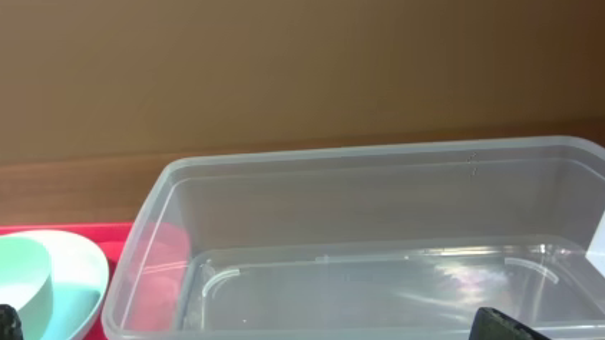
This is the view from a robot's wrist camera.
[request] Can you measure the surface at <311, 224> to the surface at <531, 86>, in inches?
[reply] roughly 15.6 inches
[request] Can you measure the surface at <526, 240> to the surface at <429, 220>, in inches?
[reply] roughly 3.1 inches
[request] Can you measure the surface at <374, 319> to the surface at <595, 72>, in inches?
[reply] roughly 18.7 inches
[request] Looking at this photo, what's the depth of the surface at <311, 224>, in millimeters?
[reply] The surface at <311, 224> sits about 380 millimeters away.
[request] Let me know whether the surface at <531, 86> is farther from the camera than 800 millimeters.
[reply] no
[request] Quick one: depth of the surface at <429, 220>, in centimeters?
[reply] Approximately 38.1 centimeters.
